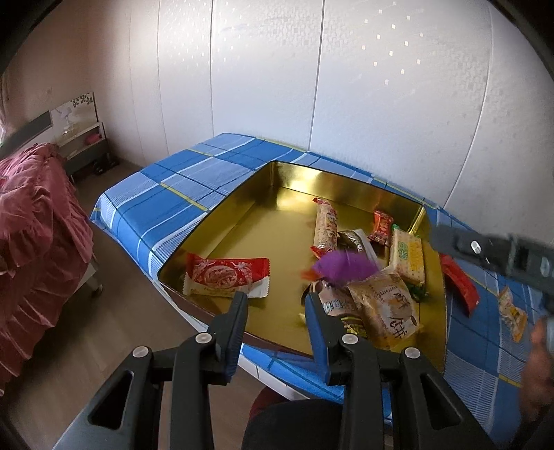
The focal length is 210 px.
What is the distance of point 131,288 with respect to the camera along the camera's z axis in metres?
0.67

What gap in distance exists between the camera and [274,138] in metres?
0.58

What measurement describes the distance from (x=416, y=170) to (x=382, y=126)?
12.7 cm

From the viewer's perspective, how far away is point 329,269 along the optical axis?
213mm

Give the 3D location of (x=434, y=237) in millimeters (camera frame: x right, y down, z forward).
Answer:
(105, -3, 112)

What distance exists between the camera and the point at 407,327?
0.540ft

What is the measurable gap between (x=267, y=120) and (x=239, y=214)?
401mm

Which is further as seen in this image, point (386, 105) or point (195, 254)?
point (386, 105)

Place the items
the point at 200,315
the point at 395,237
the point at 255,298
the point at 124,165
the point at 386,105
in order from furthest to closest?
the point at 124,165, the point at 386,105, the point at 395,237, the point at 255,298, the point at 200,315

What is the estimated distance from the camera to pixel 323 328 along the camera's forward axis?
0.269ft

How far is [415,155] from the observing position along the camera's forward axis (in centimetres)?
38.1

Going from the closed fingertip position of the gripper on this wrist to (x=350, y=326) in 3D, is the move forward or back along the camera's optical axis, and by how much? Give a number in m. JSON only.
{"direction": "forward", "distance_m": 0.037}

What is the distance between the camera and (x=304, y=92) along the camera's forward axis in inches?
17.37

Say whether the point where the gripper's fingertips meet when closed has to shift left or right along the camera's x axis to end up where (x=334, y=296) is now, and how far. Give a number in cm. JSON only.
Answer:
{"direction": "right", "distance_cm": 5.6}

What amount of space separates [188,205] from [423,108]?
51.5 centimetres

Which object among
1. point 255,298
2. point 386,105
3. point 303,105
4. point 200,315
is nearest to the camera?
point 200,315

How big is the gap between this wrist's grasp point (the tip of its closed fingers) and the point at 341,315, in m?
0.08

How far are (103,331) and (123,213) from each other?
1.777 feet

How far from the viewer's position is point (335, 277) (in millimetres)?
205

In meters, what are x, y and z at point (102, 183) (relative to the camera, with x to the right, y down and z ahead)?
(-1.424, -0.482, 1.282)

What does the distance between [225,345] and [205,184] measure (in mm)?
364

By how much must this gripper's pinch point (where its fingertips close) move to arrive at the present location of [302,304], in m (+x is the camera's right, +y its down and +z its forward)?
(0.029, 0.032, 0.088)

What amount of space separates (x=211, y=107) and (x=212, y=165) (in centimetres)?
37.1

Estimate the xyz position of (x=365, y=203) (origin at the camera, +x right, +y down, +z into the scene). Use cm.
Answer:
(15.3, -6.4, 33.3)

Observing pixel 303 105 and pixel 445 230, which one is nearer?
pixel 445 230

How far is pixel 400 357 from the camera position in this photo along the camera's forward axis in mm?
62

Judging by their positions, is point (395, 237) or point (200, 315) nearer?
point (200, 315)
